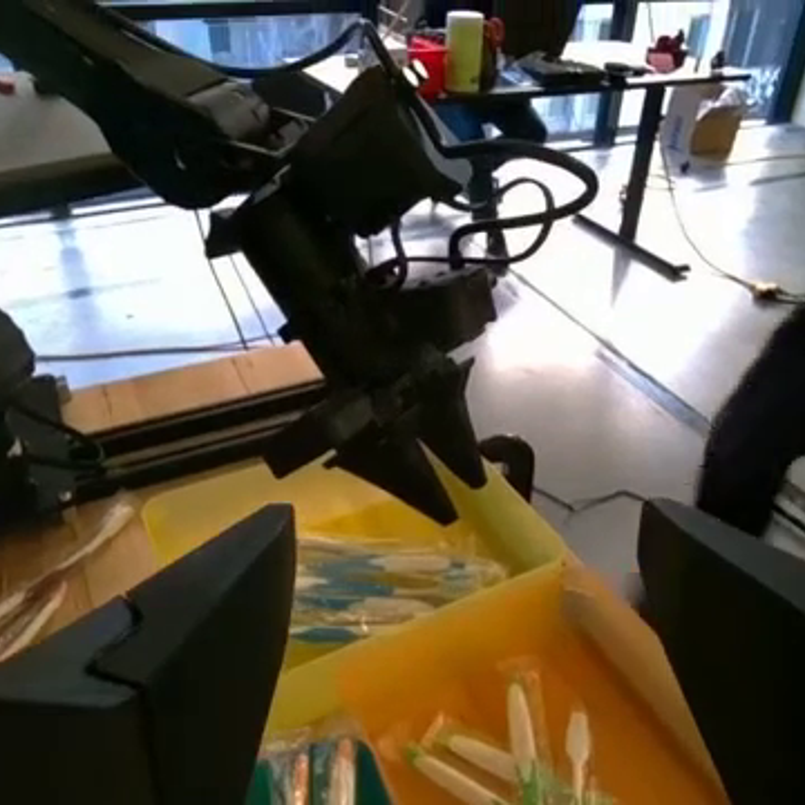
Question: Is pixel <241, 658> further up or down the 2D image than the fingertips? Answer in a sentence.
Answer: Pixel <241, 658> is further down in the 2D image.

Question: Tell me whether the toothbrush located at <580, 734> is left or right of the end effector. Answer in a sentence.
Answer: Relative to the gripper, the toothbrush located at <580, 734> is on the right.

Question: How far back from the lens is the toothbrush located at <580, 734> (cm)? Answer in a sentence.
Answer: The toothbrush located at <580, 734> has a depth from the camera of 42.7 centimetres.

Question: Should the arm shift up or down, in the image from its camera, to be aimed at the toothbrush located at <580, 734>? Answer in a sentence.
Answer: For the jaws to point directly at the toothbrush located at <580, 734>, the camera frame direction is down.

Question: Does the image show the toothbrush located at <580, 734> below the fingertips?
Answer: Yes.

